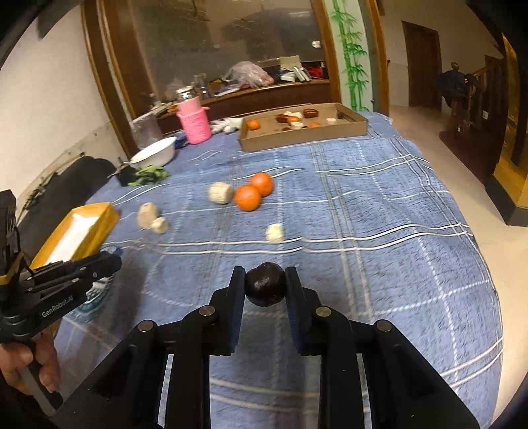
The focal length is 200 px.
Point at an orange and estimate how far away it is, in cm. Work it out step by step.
Position in the image: (246, 198)
Endpoints: (242, 186), (252, 210)
Apparent size = √((252 - 242)² + (210 - 186)²) = 26 px
Physical size ≈ 3.5 cm
Distance from the camera = focal length × physical size / apparent size = 200 × 3.5 / 26 = 26.9 cm
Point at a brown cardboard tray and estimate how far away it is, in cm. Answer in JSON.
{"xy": [270, 136], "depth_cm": 40.2}
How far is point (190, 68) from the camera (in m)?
0.918
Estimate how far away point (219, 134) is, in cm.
59.0
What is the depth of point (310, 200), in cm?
27.1
